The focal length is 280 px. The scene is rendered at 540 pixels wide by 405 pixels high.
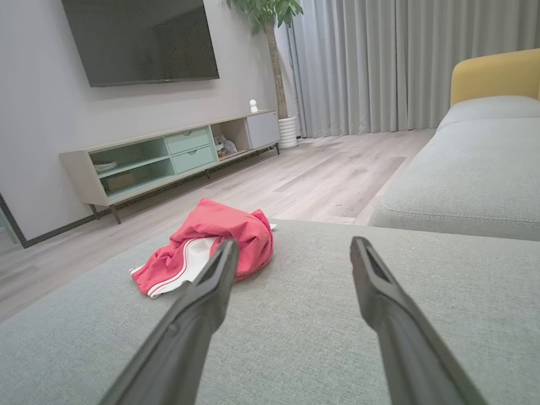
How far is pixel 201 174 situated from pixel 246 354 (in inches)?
105.96

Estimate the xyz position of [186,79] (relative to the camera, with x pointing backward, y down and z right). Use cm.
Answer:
(-252.6, -105.7, -71.3)

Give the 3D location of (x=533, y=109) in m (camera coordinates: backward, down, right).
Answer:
(-1.325, -0.480, 1.347)

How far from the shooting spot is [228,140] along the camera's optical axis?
282.3cm

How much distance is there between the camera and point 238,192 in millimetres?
2075

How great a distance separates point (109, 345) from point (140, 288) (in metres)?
0.089

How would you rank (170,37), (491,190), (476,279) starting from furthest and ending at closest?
(170,37) > (491,190) > (476,279)

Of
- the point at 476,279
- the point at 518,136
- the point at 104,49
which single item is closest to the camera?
the point at 476,279

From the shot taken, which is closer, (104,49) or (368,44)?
(104,49)

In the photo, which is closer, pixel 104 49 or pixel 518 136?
pixel 518 136

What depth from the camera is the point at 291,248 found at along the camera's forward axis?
1.316ft

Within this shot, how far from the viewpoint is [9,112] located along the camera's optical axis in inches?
67.21

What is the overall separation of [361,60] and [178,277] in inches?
143.68

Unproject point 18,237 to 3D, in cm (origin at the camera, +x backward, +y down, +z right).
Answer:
(-176.4, 21.8, -154.8)

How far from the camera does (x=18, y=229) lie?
1.757 meters

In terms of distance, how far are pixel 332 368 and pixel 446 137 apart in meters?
1.074

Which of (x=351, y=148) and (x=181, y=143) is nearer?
(x=181, y=143)

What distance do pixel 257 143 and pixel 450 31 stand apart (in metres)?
2.254

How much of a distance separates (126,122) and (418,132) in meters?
2.843

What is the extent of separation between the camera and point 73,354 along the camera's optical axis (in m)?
0.296

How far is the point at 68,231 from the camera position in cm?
197.1

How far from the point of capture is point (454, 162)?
2.281 feet

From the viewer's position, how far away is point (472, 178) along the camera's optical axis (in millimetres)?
572
